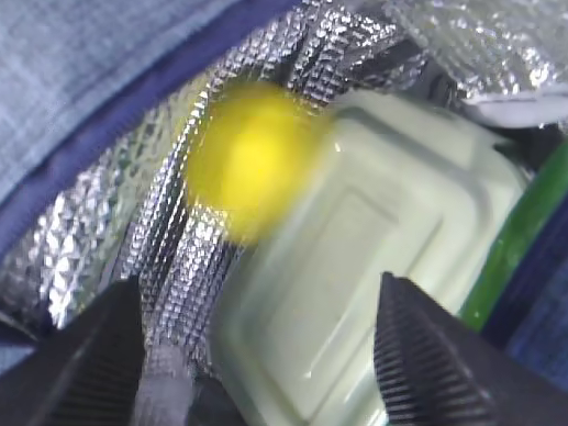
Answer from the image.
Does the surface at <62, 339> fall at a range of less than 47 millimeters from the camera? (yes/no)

no

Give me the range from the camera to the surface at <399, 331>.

104 millimeters

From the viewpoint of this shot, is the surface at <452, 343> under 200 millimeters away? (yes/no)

yes

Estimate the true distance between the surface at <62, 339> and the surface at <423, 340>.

61 millimeters

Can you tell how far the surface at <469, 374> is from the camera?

81 millimeters

